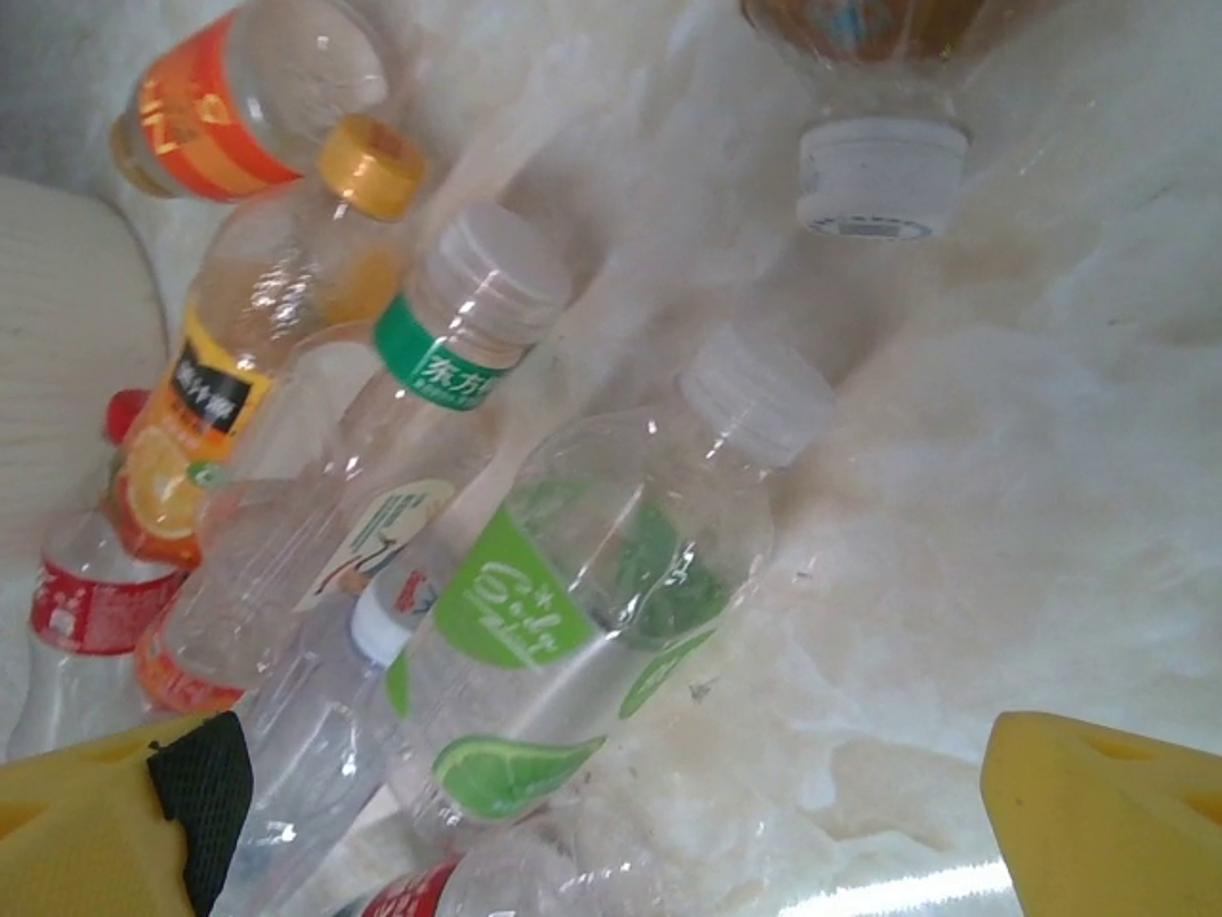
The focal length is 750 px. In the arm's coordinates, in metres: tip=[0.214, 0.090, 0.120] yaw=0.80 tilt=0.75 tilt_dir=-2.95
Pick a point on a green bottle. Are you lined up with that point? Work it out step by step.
Green bottle: at (571, 633)
Going straight down, the gripper lands at: (890, 593)
Gap right in the image ≈ -0.052 m
Gap up in the image ≈ -0.005 m
Image right, in the arm's axes = (cos(yaw), sin(yaw)) = (cos(0.80), sin(0.80)) = (0.697, 0.717)
Image up, in the arm's axes = (-sin(yaw), cos(yaw)) = (-0.717, 0.697)
Move = gap right × image right + gap up × image up = -0.052 × (0.697, 0.717) + (-0.005) × (-0.717, 0.697) = (-0.033, -0.041) m
Target = tip + move = (0.214, 0.090) + (-0.033, -0.041) = (0.181, 0.049) m
Length of the move = √((-0.033)² + (-0.041)²) = 0.053 m
Lined up (within 0.02 m)? 0.053 ≥ 0.02, so no
